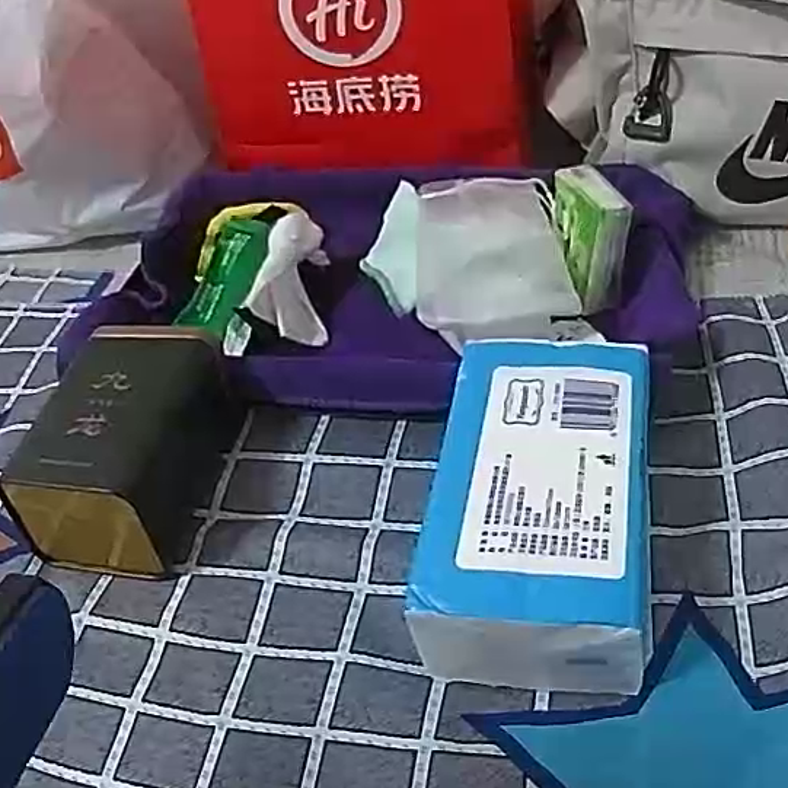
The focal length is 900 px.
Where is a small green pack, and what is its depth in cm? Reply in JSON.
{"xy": [592, 226], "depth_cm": 49.6}
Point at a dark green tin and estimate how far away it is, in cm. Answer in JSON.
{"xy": [118, 452], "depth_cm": 38.5}
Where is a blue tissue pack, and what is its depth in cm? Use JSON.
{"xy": [536, 503], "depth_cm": 35.2}
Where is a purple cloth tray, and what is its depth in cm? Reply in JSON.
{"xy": [351, 372], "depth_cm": 46.2}
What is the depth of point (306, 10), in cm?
57.7
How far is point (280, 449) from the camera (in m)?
0.468
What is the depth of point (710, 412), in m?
0.464
